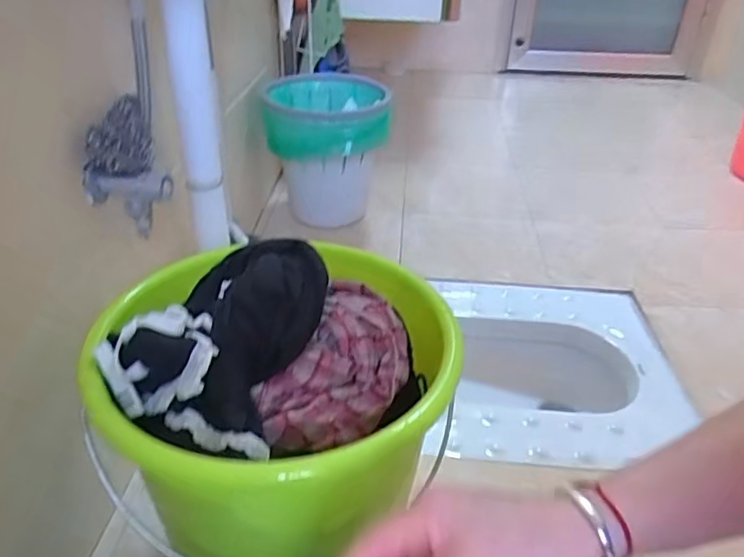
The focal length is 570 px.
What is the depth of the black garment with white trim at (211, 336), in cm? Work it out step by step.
Opposite edges: (94, 350), (305, 348)
True size ≈ 18.6 cm
Size in pixels = sqrt((305 - 94)^2 + (350 - 348)^2) = 211 px
Depth = focal length * true size / size in pixels = 570 * 18.6 / 211 = 50.2 cm
